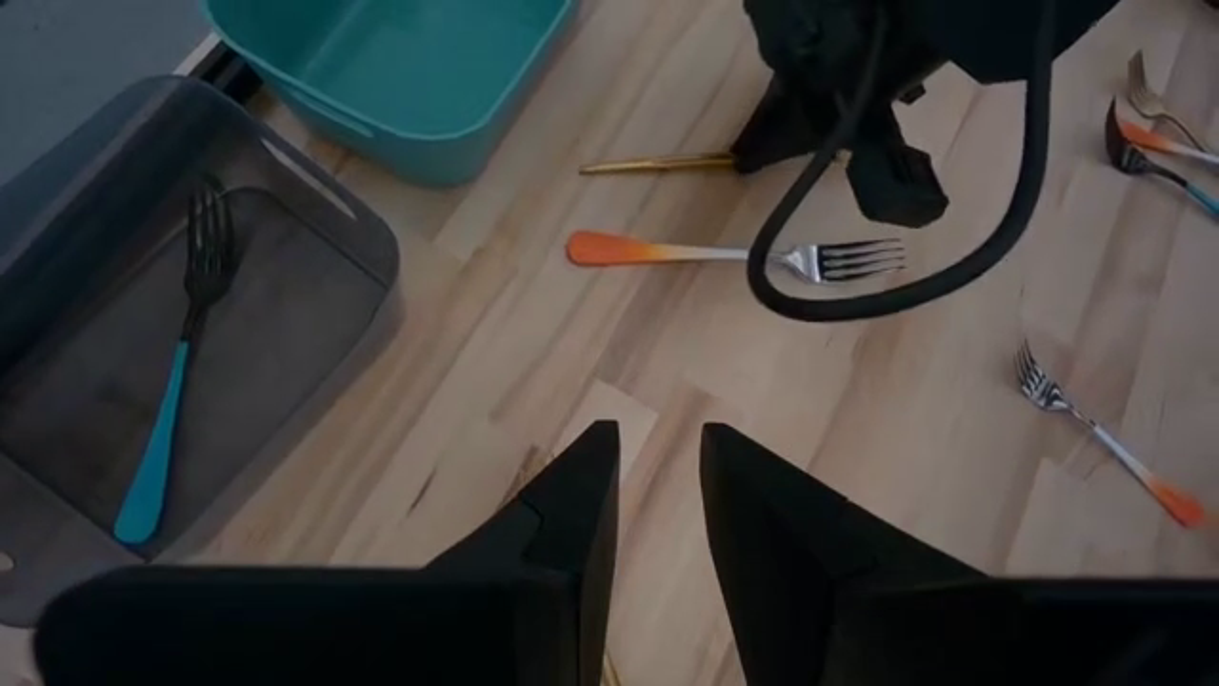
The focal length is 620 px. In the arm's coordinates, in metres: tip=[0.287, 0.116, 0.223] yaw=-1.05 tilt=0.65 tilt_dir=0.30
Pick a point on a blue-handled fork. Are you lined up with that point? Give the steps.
Blue-handled fork: pixel (168, 403)
Going straight down, the gripper lands at: (565, 504)
Error right in the image ≈ -0.197 m
Error up in the image ≈ 0.046 m
Image right, in the arm's axes = (cos(yaw), sin(yaw)) = (cos(-1.05), sin(-1.05)) = (0.498, -0.867)
Image up, in the arm's axes = (-sin(yaw), cos(yaw)) = (0.867, 0.498)
Move = error right × image right + error up × image up = -0.197 × (0.498, -0.867) + 0.046 × (0.867, 0.498) = (-0.058, 0.194) m
Goal = tip + move = (0.287, 0.116) + (-0.058, 0.194) = (0.229, 0.310) m
Length of the move = √((-0.058)² + 0.194²) = 0.202 m
Lined up (within 0.02 m)? 0.202 ≥ 0.02, so no
